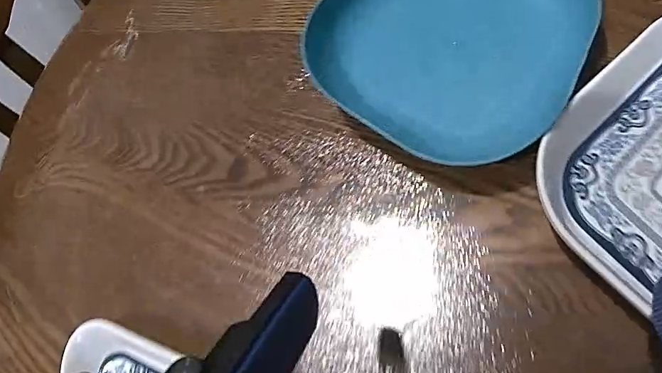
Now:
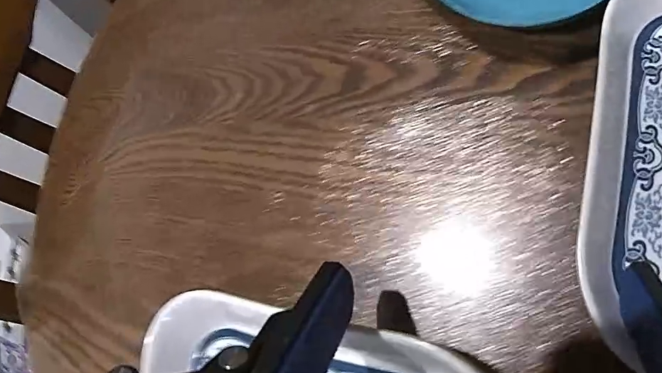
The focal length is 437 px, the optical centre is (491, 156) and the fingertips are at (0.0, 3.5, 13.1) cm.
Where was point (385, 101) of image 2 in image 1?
[259, 199]
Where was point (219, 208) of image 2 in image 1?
[129, 251]
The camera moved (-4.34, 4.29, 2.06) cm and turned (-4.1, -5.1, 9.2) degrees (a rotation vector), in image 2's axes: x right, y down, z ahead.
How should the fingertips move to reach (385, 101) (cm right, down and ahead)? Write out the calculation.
In image 1: (259, 199)
Lens distortion: too large to triangulate
Estimated depth ≈ 16.6 cm
Right of the camera ≈ -4.2 cm
Down from the camera ≈ -2.2 cm
Offset = (right, down, depth) - fingertips = (-4.2, -2.2, 16.6) - (0.0, 3.5, 13.1) = (-4.2, -5.7, 3.5) cm
Between the fingers? no
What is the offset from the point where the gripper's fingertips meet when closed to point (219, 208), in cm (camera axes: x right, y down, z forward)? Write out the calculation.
In image 1: (129, 251)
Lens distortion: too large to triangulate
Estimated depth ≈ 16.1 cm
Right of the camera ≈ -11.7 cm
Down from the camera ≈ 2.2 cm
Offset = (right, down, depth) - fingertips = (-11.7, 2.2, 16.1) - (0.0, 3.5, 13.1) = (-11.7, -1.3, 3.0) cm
Between the fingers? no
